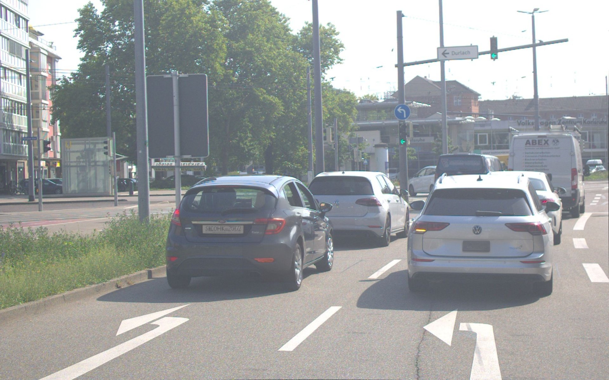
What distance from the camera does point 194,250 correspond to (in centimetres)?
1300

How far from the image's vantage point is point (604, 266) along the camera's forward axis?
55.8ft

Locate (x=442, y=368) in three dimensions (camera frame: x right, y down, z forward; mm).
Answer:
(1076, 1400, 8377)

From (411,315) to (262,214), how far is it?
241 centimetres

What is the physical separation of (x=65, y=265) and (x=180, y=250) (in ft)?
5.30

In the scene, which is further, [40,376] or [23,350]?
[23,350]

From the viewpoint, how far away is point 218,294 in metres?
13.3

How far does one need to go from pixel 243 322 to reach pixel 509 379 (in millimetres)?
3560

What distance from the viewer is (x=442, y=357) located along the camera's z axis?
8.94 m

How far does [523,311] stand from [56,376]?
560 cm

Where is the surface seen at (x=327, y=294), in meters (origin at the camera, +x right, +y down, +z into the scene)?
(0.30, 1.32, 13.36)

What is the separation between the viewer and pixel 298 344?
9.55 metres

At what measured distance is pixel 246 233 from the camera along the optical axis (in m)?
13.1

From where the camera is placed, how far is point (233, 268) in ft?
42.3

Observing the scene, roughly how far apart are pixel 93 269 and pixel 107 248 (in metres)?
1.76

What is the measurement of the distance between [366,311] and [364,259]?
20.8ft

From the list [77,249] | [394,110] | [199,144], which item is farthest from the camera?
[394,110]

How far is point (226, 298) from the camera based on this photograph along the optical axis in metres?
13.0

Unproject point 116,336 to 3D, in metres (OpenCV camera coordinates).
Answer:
(-1.72, 1.38, 10.06)

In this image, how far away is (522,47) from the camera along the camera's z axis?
39.5 metres

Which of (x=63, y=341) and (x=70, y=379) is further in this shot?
(x=63, y=341)

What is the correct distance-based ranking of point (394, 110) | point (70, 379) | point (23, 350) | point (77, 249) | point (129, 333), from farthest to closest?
point (394, 110), point (77, 249), point (129, 333), point (23, 350), point (70, 379)

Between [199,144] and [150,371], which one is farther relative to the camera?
[199,144]
